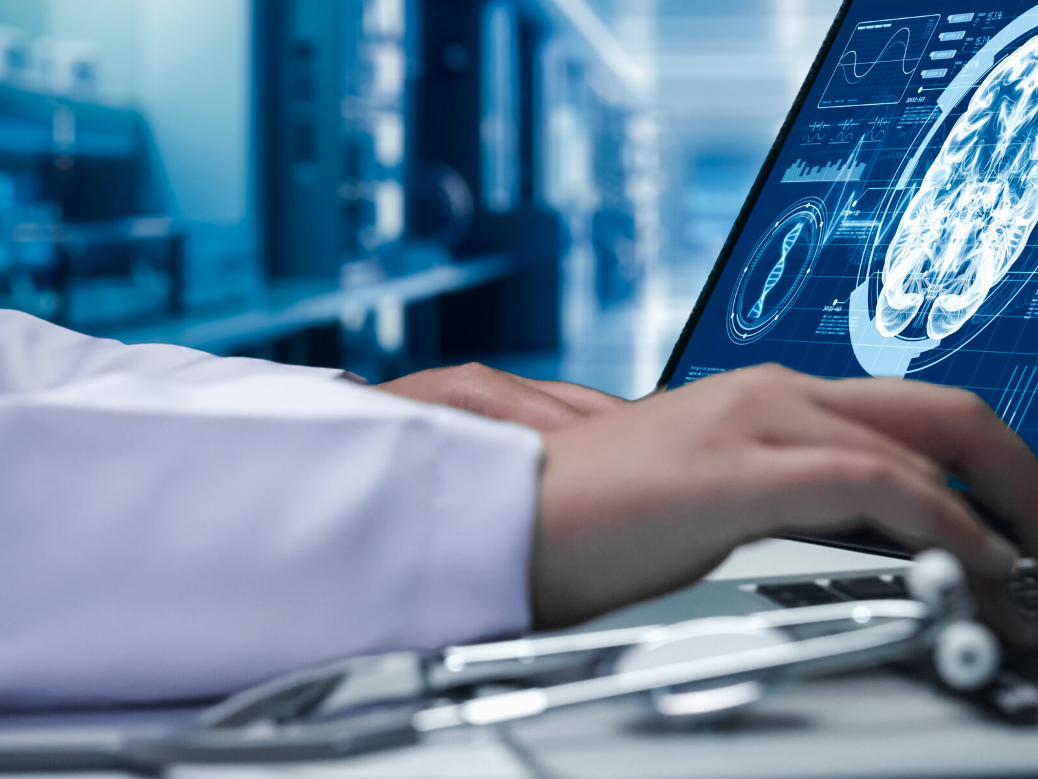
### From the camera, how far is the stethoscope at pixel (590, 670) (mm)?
525

